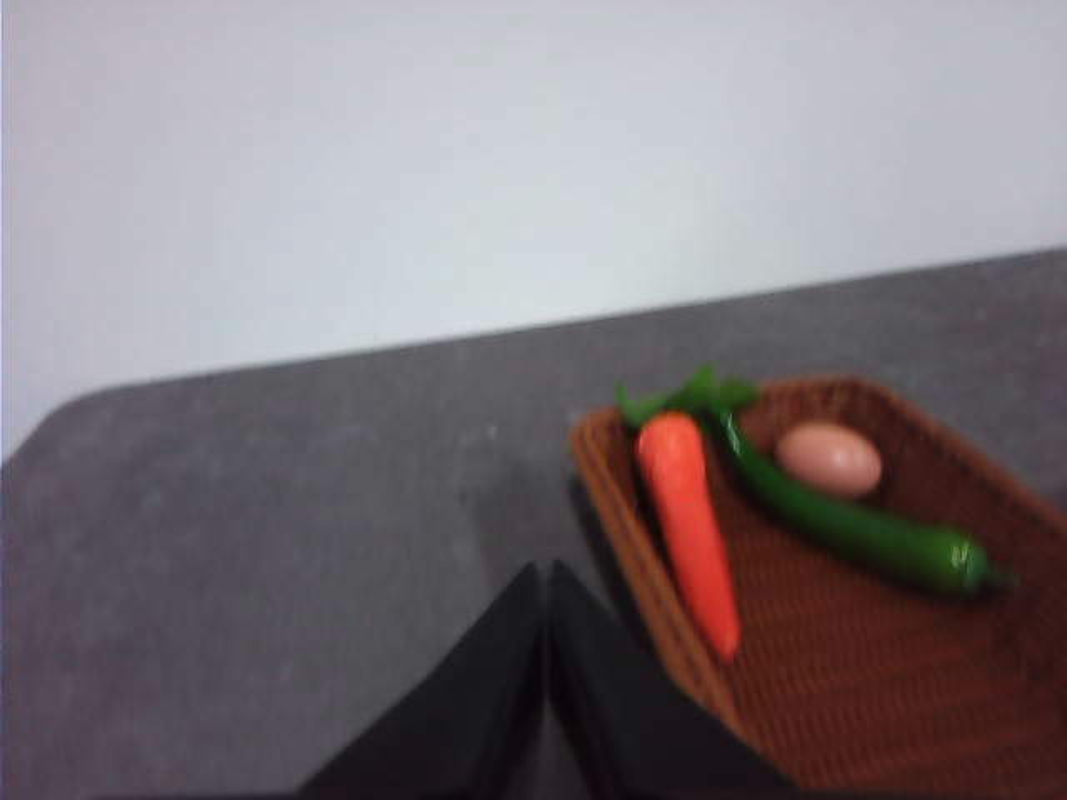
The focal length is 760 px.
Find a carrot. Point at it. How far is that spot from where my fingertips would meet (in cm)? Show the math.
Where the fingertips would meet: at (552, 582), depth ≈ 12.3 cm
Carrot: at (687, 525), depth ≈ 38.5 cm
Ahead = object depth - fingertip depth = 38.5 - 12.3 = 26.2 cm
Right of the fingertips ≈ 7.1 cm
Down from the fingertips ≈ 3.4 cm
Distance = √(ahead² + right² + down²) = √(26.2² + 7.1² + 3.4²) = 27.4 cm
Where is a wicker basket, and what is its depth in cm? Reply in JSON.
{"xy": [867, 669], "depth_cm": 34.2}
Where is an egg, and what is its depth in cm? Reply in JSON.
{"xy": [829, 459], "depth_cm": 42.8}
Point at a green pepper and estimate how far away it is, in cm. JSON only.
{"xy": [834, 519], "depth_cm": 39.9}
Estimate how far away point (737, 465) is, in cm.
44.8
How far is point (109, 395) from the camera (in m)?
0.709
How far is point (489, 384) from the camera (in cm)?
66.1
